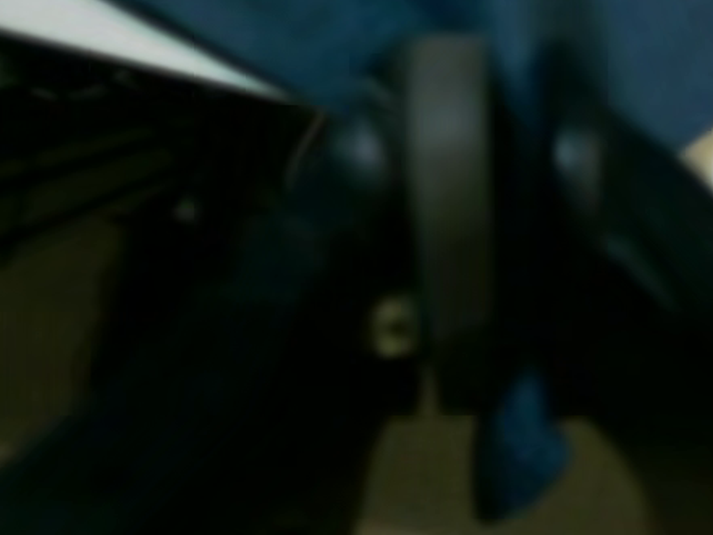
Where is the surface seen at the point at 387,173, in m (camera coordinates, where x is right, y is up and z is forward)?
(0.004, 0.010, 0.093)

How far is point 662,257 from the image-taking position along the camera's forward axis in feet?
0.251

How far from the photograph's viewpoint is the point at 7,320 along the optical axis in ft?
3.167

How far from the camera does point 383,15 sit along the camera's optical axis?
119 mm

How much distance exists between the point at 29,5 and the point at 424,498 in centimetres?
87.7

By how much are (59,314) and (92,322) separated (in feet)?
0.113

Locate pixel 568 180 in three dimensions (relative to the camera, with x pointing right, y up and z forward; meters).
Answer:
(0.022, 0.009, 0.087)

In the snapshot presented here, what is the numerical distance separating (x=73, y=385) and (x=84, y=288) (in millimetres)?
102

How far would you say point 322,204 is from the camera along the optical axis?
0.298ft

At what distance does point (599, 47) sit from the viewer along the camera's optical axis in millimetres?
119

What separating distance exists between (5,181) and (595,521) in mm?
717

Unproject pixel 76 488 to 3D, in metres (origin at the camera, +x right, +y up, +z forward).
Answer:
(-0.017, -0.014, 0.062)

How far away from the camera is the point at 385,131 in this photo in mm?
95

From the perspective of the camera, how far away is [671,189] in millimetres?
84

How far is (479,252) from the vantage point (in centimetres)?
9.5

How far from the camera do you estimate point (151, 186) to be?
66.6 cm
